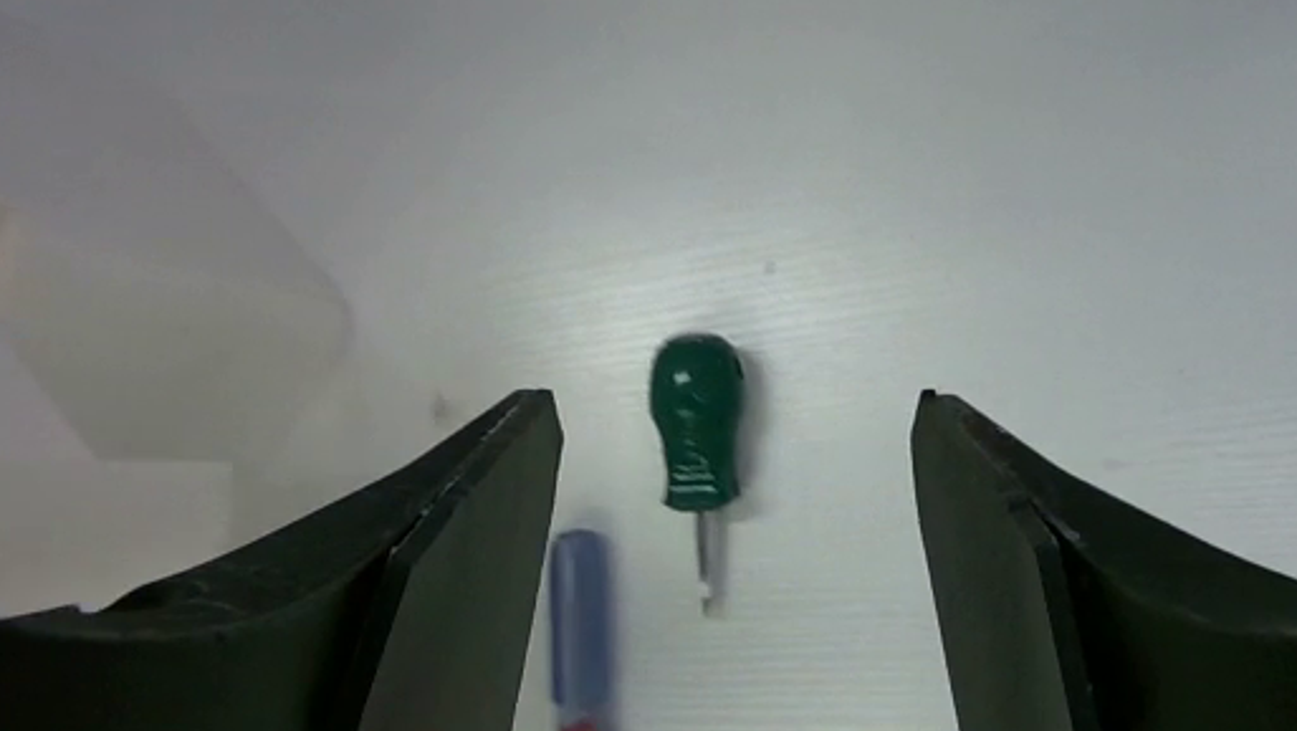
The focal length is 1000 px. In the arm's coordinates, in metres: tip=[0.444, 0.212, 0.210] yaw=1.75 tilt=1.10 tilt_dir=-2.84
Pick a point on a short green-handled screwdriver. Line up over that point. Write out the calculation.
Short green-handled screwdriver: at (696, 385)
Going straight down, the gripper lands at: (884, 466)
Gap right in the image ≈ -0.059 m
Gap up in the image ≈ 0.026 m
Image right, in the arm's axes = (cos(yaw), sin(yaw)) = (cos(1.75), sin(1.75)) = (-0.178, 0.984)
Image up, in the arm's axes = (-sin(yaw), cos(yaw)) = (-0.984, -0.178)
Move = gap right × image right + gap up × image up = -0.059 × (-0.178, 0.984) + 0.026 × (-0.984, -0.178) = (-0.015, -0.063) m
Target = tip + move = (0.444, 0.212) + (-0.015, -0.063) = (0.429, 0.149) m
Distance to move = √((-0.015)² + (-0.063)²) = 0.065 m
Lined up to begin with (within 0.02 m)? 0.065 ≥ 0.02, so no
